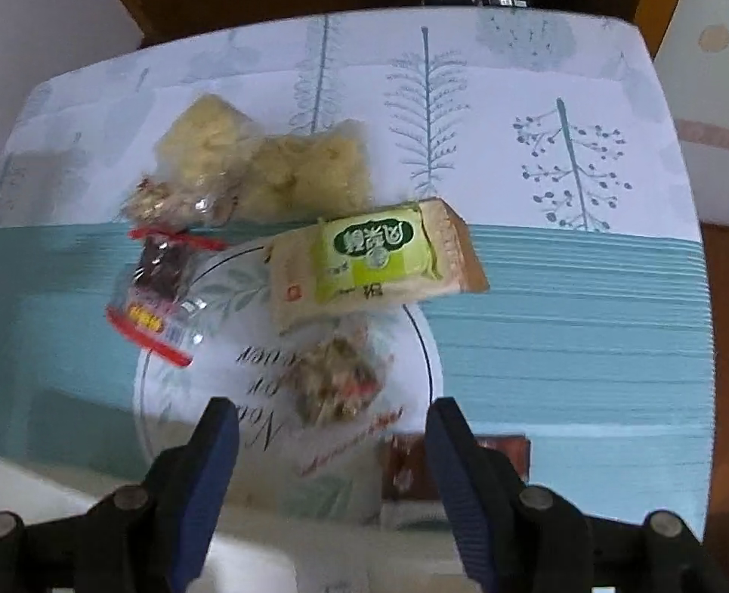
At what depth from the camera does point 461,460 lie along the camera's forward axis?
0.089 metres

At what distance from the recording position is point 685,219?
0.260 meters

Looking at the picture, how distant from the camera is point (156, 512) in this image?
0.071 metres

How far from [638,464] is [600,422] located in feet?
0.126

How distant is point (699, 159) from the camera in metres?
0.672

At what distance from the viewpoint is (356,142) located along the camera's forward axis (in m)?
0.278

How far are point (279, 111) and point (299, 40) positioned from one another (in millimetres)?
81

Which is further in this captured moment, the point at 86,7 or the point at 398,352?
the point at 86,7

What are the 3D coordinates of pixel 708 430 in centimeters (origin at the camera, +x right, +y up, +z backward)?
(21.8, -8.4, -22.3)

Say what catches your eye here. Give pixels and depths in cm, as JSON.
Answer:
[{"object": "green-labelled cracker pack", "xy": [375, 263], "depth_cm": 25.6}, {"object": "red-edged dark snack packet", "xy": [160, 274], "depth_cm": 28.9}, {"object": "brown packet", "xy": [402, 464], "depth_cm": 24.3}, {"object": "white bin", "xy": [73, 494], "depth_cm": 18.7}, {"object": "small nut packet", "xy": [334, 377], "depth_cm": 23.9}]

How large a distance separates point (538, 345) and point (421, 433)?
3.34 inches

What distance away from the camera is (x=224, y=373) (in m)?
0.284

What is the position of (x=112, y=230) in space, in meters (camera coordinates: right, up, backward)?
(-0.202, 0.053, -0.330)

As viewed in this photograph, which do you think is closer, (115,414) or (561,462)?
(561,462)

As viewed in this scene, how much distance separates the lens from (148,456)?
0.907 ft

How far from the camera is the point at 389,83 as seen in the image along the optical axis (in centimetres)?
32.3

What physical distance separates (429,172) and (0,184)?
45.1 centimetres
